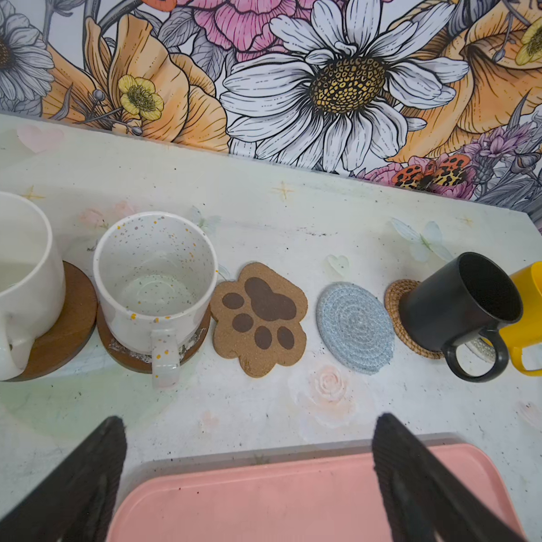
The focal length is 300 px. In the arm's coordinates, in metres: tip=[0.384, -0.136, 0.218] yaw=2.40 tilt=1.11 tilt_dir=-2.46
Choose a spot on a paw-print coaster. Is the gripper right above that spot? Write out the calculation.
Paw-print coaster: pixel (258, 319)
Where the gripper would land: (181, 475)
Error right in the picture ≈ 0.068 m
Error up in the picture ≈ 0.136 m
Picture right, in the arm's axes = (cos(yaw), sin(yaw)) = (cos(2.40), sin(2.40)) = (-0.737, 0.675)
Picture up, in the arm's axes = (-sin(yaw), cos(yaw)) = (-0.675, -0.737)
Move = error right * picture right + error up * picture up = 0.068 * (-0.737, 0.675) + 0.136 * (-0.675, -0.737) = (-0.142, -0.054) m
New position = tip + move = (0.384, -0.136) + (-0.142, -0.054) = (0.242, -0.190) m
Length of the move = sqrt((-0.142)^2 + (-0.054)^2) = 0.152 m
Lined up (within 0.02 m)? 0.152 >= 0.02, so no
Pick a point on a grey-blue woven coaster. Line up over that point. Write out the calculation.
Grey-blue woven coaster: pixel (354, 329)
Where the gripper would land: (181, 475)
Error right in the picture ≈ 0.190 m
Error up in the picture ≈ 0.139 m
Picture right, in the arm's axes = (cos(yaw), sin(yaw)) = (cos(2.40), sin(2.40)) = (-0.737, 0.675)
Picture up, in the arm's axes = (-sin(yaw), cos(yaw)) = (-0.675, -0.737)
Move = error right * picture right + error up * picture up = 0.190 * (-0.737, 0.675) + 0.139 * (-0.675, -0.737) = (-0.234, 0.026) m
New position = tip + move = (0.384, -0.136) + (-0.234, 0.026) = (0.150, -0.110) m
Length of the move = sqrt((-0.234)^2 + 0.026^2) = 0.235 m
Lined up before moving (within 0.02 m)? 0.235 >= 0.02, so no
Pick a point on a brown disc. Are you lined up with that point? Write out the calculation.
Brown disc: pixel (64, 329)
Where the gripper would land: (181, 475)
Error right in the picture ≈ -0.117 m
Error up in the picture ≈ 0.102 m
Picture right, in the arm's axes = (cos(yaw), sin(yaw)) = (cos(2.40), sin(2.40)) = (-0.737, 0.675)
Picture up, in the arm's axes = (-sin(yaw), cos(yaw)) = (-0.675, -0.737)
Move = error right * picture right + error up * picture up = -0.117 * (-0.737, 0.675) + 0.102 * (-0.675, -0.737) = (0.017, -0.154) m
New position = tip + move = (0.384, -0.136) + (0.017, -0.154) = (0.401, -0.290) m
Length of the move = sqrt(0.017^2 + (-0.154)^2) = 0.155 m
Lined up (within 0.02 m)? 0.155 >= 0.02, so no
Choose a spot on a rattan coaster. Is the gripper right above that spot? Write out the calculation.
Rattan coaster: pixel (394, 298)
Where the gripper would land: (181, 475)
Error right in the picture ≈ 0.265 m
Error up in the picture ≈ 0.190 m
Picture right, in the arm's axes = (cos(yaw), sin(yaw)) = (cos(2.40), sin(2.40)) = (-0.737, 0.675)
Picture up, in the arm's axes = (-sin(yaw), cos(yaw)) = (-0.675, -0.737)
Move = error right * picture right + error up * picture up = 0.265 * (-0.737, 0.675) + 0.190 * (-0.675, -0.737) = (-0.324, 0.039) m
New position = tip + move = (0.384, -0.136) + (-0.324, 0.039) = (0.060, -0.097) m
Length of the move = sqrt((-0.324)^2 + 0.039^2) = 0.326 m
Lined up (within 0.02 m)? 0.326 >= 0.02, so no
